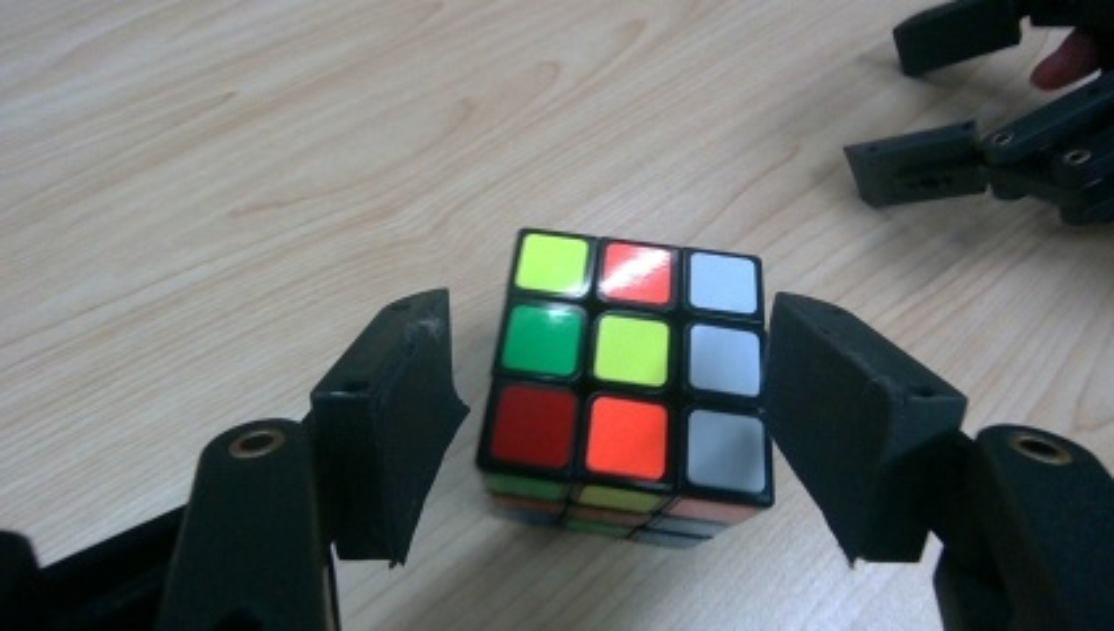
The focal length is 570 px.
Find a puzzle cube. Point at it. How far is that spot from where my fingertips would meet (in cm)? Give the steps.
Where the fingertips would meet: at (605, 354), depth ≈ 11.4 cm
Puzzle cube: at (623, 377), depth ≈ 11.3 cm
Forward = object depth - fingertip depth = 11.3 - 11.4 = -0.1 cm
Right of the fingertips ≈ 0.4 cm
Down from the fingertips ≈ 0.5 cm
Total distance = √(forward² + right² + down²) = √((-0.1)² + 0.4² + 0.5²) = 0.6 cm
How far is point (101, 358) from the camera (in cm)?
17.1
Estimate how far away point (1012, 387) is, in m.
0.18
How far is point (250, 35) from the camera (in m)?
0.24
